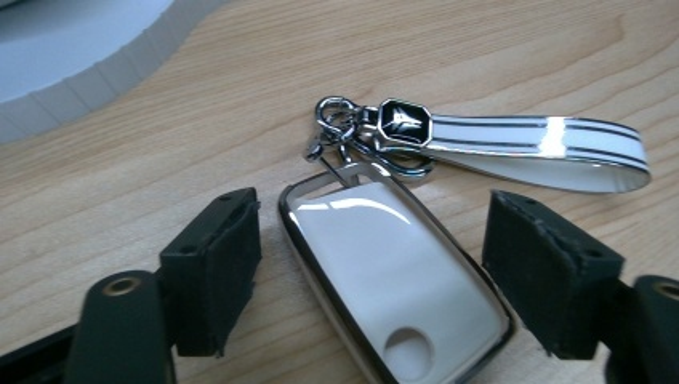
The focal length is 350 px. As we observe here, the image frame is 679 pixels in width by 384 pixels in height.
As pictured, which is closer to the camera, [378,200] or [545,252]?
[545,252]

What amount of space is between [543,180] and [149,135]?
13.7 centimetres

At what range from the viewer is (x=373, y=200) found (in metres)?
0.10

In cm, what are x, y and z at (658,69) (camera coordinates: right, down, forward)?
(14.2, -5.4, 15.3)

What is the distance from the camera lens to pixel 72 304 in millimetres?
94

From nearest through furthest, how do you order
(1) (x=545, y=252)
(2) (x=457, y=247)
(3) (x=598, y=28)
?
(1) (x=545, y=252) < (2) (x=457, y=247) < (3) (x=598, y=28)

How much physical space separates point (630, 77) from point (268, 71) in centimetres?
15.5

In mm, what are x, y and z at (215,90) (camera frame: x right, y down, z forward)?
(-46, -38, 129)

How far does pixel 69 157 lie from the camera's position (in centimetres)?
11.2

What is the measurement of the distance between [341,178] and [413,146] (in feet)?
0.09

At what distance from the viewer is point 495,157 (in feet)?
0.38

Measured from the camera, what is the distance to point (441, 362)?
0.08 m

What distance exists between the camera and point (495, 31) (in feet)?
0.51

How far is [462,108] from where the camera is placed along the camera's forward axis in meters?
0.14

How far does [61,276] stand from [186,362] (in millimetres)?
46

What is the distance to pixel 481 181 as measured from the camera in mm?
121
